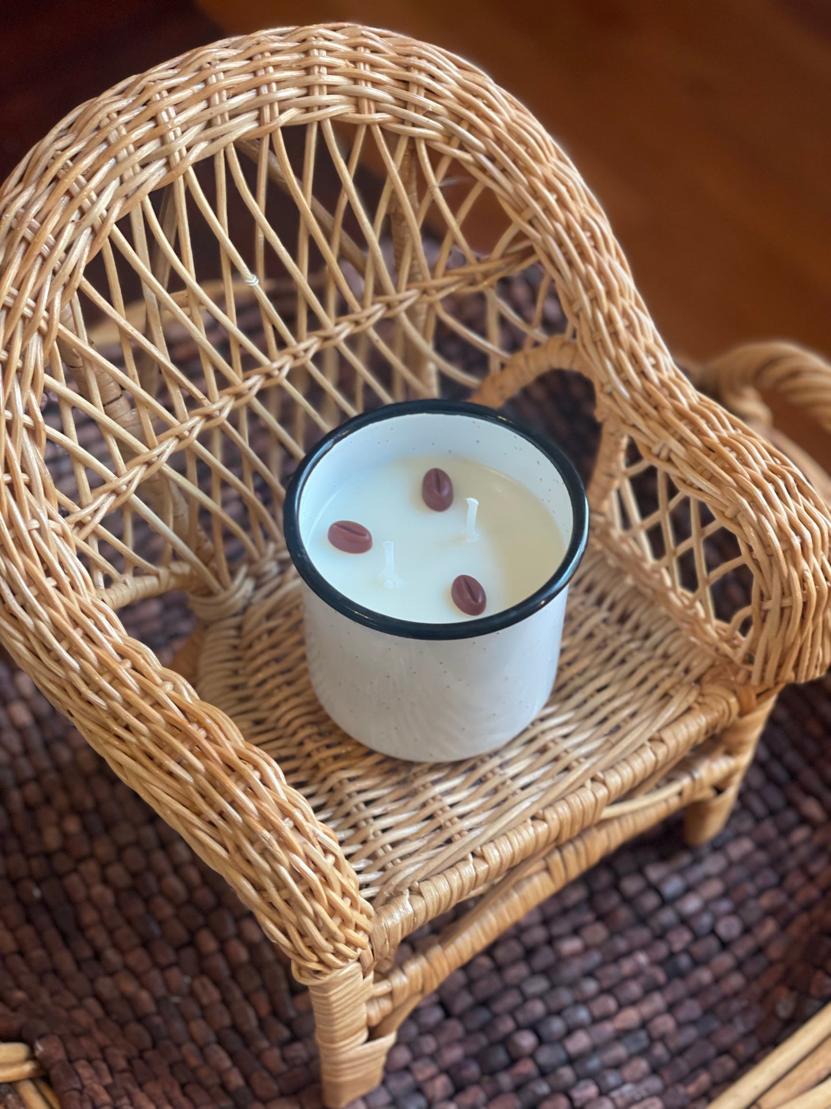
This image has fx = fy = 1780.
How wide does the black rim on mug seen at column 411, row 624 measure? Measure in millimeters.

about 84mm

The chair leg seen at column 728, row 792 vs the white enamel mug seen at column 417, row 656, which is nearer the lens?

the white enamel mug

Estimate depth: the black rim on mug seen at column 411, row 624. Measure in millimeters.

about 476mm

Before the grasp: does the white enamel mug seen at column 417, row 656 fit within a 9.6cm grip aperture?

yes

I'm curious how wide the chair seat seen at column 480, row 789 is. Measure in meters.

about 0.145m

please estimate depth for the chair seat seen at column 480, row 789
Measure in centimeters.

about 53.2cm

